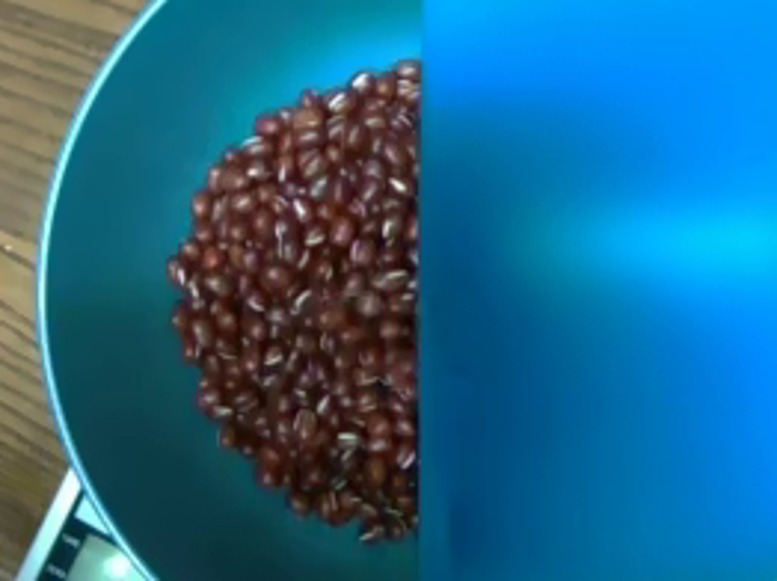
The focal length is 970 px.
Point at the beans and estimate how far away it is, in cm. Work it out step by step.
Pixel: (298, 294)
Endpoints: (290, 507), (295, 101)
Span in the image = sqrt((295 - 290)^2 + (507 - 101)^2) = 406 px
True span ≈ 9.8 cm
Depth = focal length * true span / span in the image = 970 * 9.8 / 406 = 23.4 cm
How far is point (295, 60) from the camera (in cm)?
22.4
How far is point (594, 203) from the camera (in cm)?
8.6
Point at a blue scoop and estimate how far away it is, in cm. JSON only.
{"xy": [662, 238], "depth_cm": 8.6}
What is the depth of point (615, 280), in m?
0.09
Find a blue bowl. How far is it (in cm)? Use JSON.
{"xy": [114, 268], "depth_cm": 20.6}
